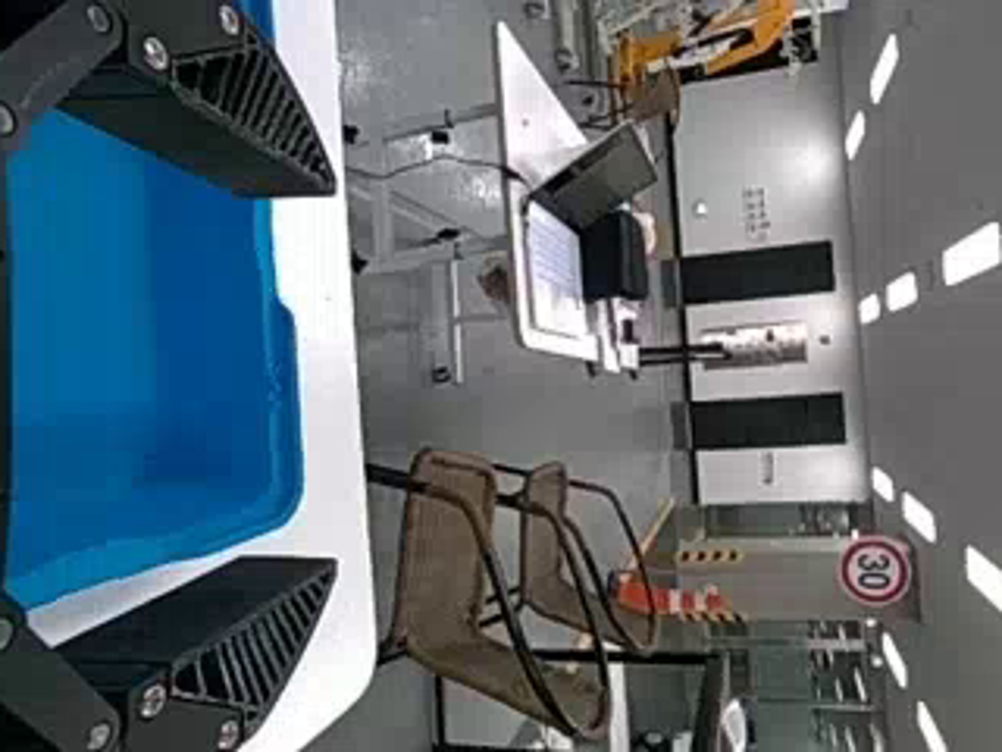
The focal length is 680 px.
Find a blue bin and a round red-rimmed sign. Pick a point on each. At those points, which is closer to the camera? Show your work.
Blue bin: at (158, 440), depth ~ 38.0 cm
Round red-rimmed sign: at (872, 568), depth ~ 455.1 cm
Comparison: 38.0 < 455.1
Closer to the camera: blue bin
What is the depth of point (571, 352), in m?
1.48
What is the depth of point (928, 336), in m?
6.20
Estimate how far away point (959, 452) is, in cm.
557.7
